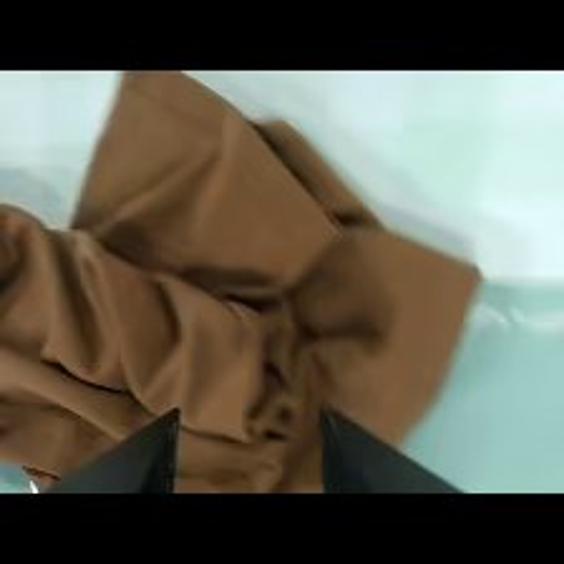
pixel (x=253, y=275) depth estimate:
322 mm
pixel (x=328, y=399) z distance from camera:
313 mm
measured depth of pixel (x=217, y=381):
317 mm
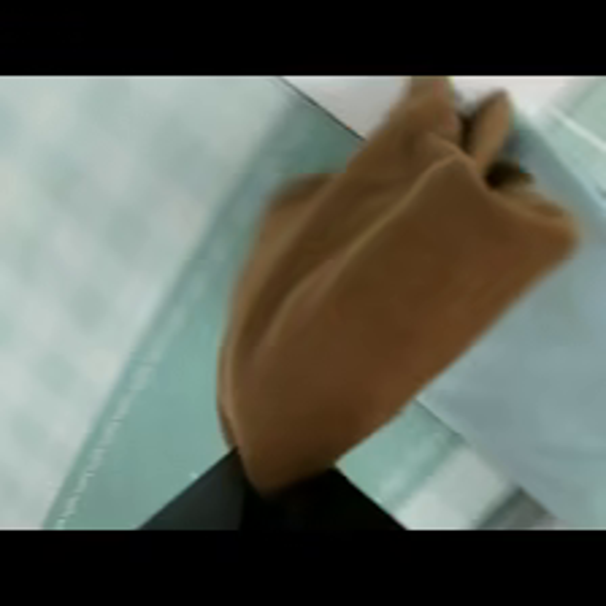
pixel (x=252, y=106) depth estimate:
478 mm
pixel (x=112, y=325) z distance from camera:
577 mm
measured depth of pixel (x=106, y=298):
571 mm
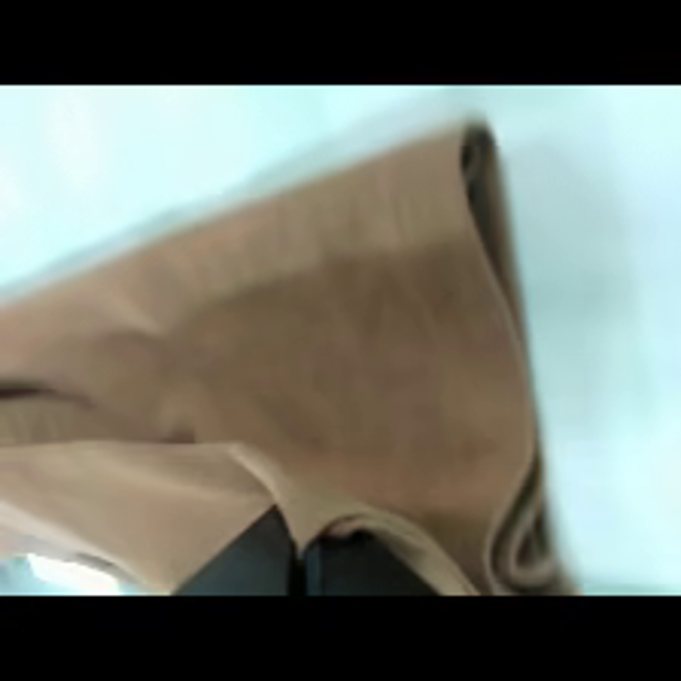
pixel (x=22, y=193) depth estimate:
356 mm
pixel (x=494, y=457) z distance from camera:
208 mm
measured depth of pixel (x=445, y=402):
216 mm
